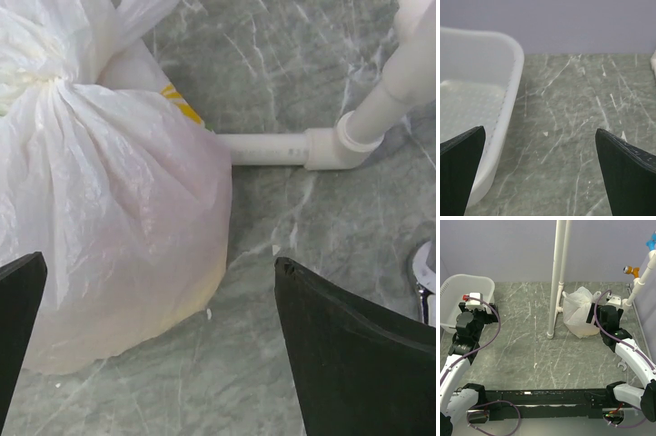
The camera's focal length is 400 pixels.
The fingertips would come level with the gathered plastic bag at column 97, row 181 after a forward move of six centimetres.
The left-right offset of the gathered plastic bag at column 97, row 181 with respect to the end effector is three centimetres to the left.
